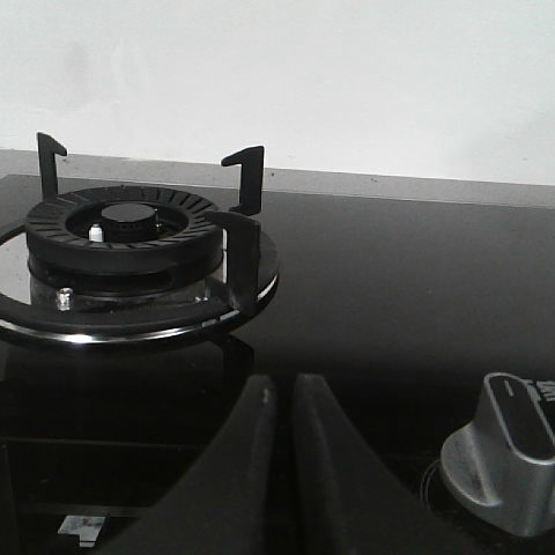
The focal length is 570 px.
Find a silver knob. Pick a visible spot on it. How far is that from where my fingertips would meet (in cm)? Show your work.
Where the fingertips would meet: pixel (285, 416), depth ~ 11.6 cm
Silver knob: pixel (509, 457), depth ~ 17.7 cm
Forward = object depth - fingertip depth = 17.7 - 11.6 = 6.1 cm
Right of the fingertips ~ 6.9 cm
Down from the fingertips ~ 2.9 cm
Straight-line distance = sqrt(forward**2 + right**2 + down**2) = sqrt(6.1**2 + 6.9**2 + 2.9**2) = 9.7 cm
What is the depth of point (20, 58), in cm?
53.8
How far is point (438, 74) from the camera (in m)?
0.550
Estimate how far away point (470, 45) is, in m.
0.540
